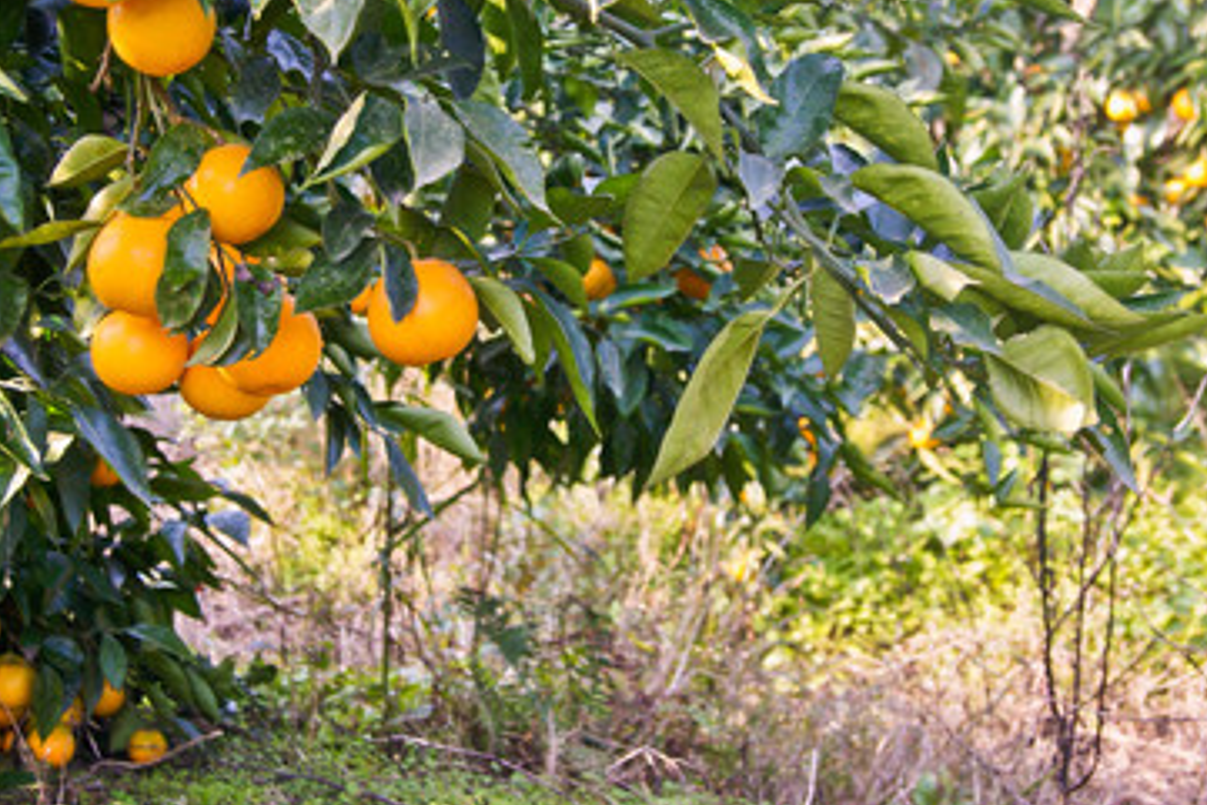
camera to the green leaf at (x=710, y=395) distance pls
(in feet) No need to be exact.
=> 4 ft
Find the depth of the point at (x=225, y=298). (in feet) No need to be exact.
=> 4 ft
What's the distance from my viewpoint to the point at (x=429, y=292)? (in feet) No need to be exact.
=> 5 ft
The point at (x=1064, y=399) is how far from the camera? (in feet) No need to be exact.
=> 4 ft
